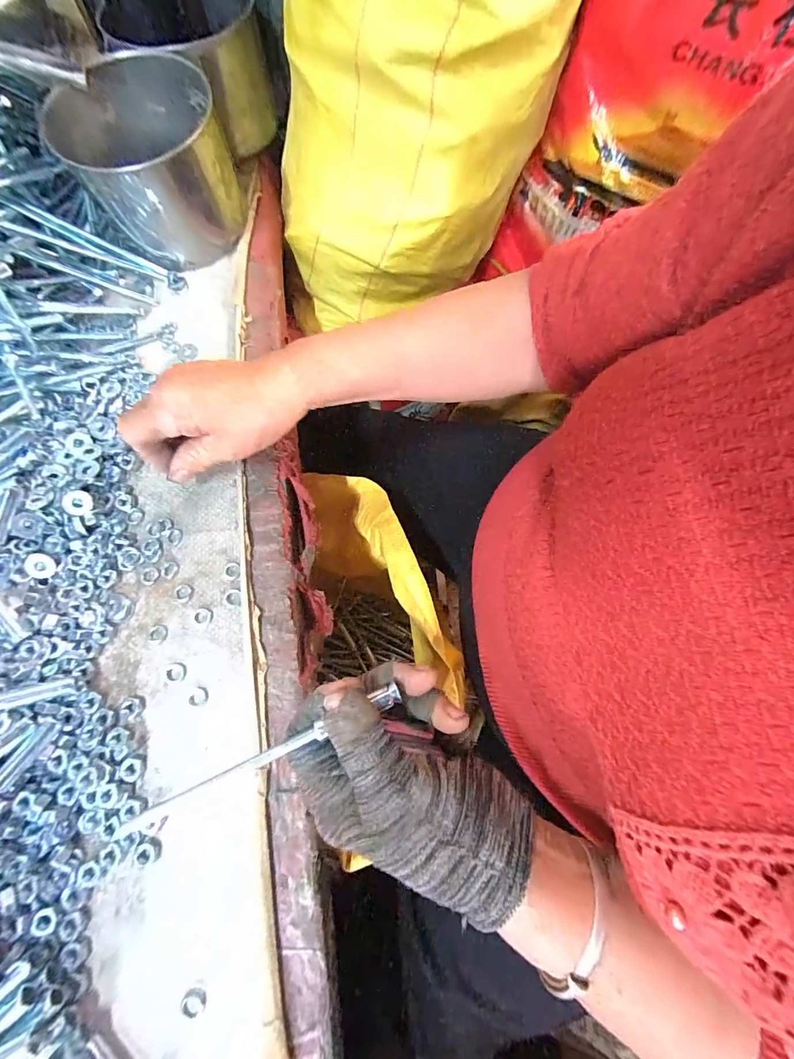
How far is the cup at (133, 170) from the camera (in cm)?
37.2
